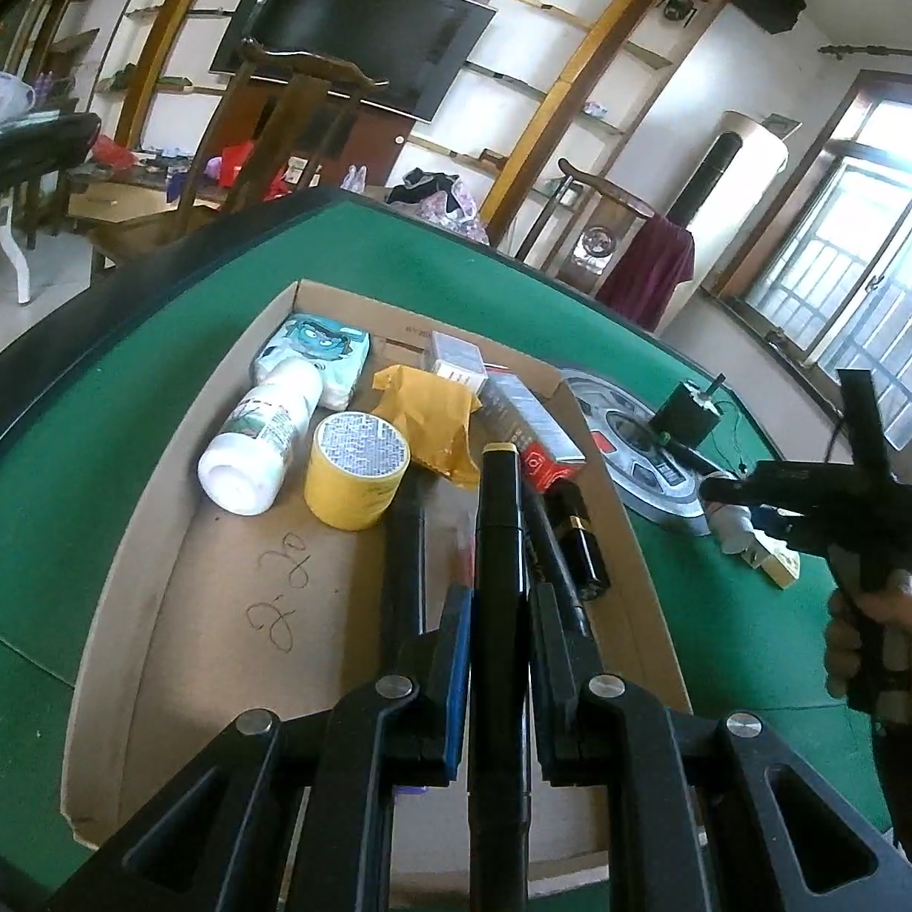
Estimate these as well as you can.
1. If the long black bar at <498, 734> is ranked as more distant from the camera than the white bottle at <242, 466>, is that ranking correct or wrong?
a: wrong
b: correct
a
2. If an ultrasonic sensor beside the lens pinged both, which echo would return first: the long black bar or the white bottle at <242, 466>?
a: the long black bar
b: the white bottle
a
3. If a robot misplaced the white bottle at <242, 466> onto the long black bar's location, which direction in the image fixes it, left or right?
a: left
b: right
a
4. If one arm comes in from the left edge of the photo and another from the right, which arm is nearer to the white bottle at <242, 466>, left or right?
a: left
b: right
a
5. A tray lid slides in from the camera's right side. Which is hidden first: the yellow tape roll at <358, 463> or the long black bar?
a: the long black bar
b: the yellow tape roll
a
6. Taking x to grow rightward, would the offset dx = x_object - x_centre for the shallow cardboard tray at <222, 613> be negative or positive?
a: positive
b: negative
b
